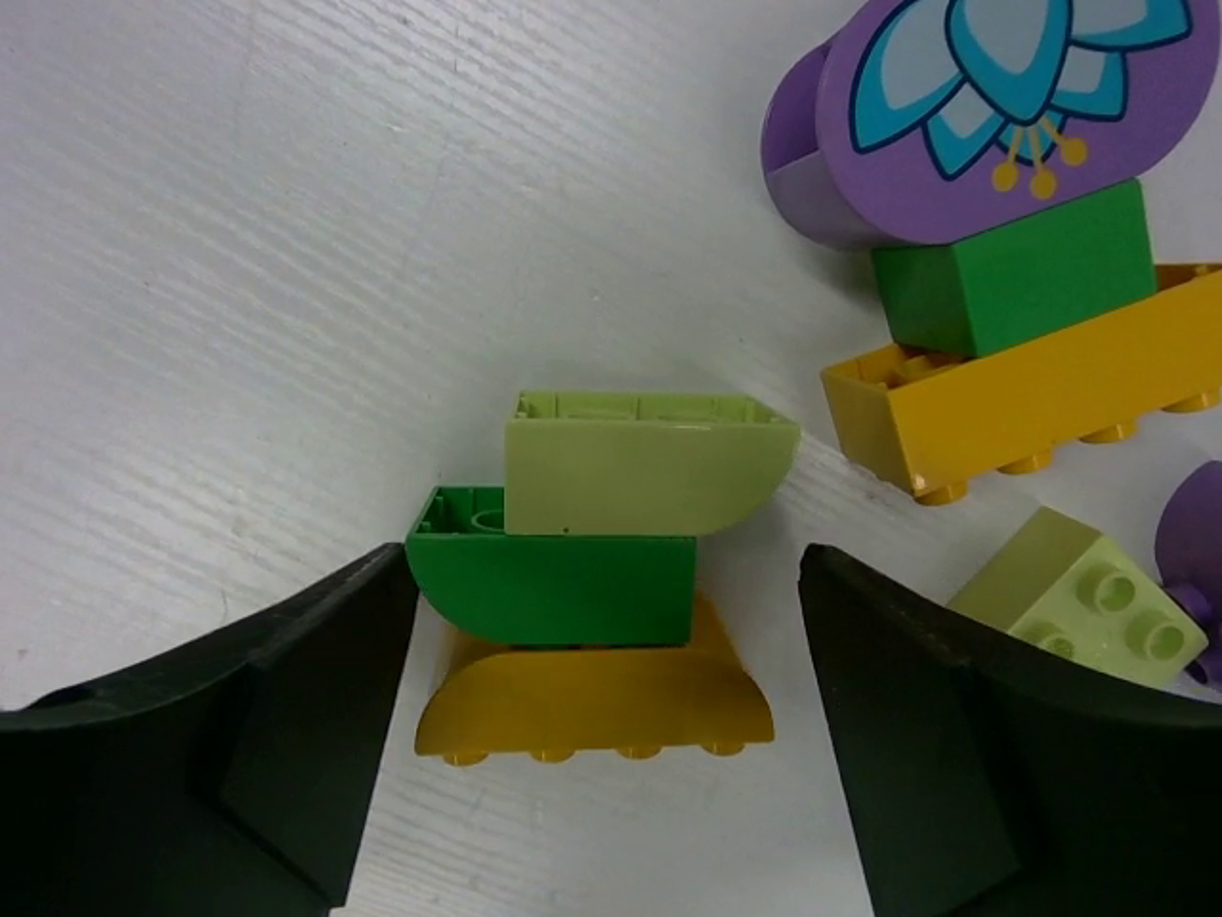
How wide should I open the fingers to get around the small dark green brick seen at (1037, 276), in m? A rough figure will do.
Approx. 0.02 meters.
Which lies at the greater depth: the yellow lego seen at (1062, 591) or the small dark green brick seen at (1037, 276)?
The yellow lego.
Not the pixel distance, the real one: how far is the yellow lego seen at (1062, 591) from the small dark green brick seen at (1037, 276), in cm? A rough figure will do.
Approx. 6 centimeters.
